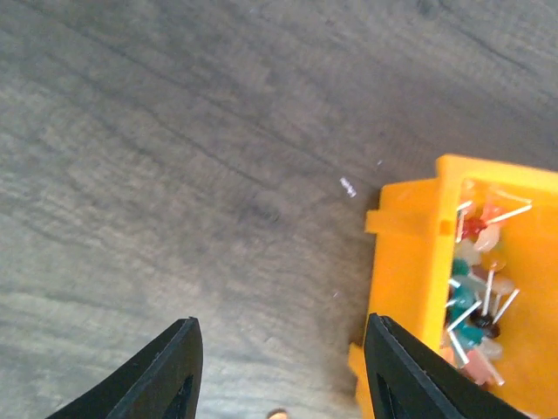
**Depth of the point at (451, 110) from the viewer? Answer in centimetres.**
approx. 24.8 cm

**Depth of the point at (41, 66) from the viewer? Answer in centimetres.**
approx. 19.4 cm

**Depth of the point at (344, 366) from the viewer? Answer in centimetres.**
approx. 23.0 cm

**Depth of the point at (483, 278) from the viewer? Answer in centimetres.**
approx. 23.4 cm

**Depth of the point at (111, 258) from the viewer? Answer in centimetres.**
approx. 20.1 cm

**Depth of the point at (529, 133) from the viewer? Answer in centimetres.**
approx. 26.2 cm

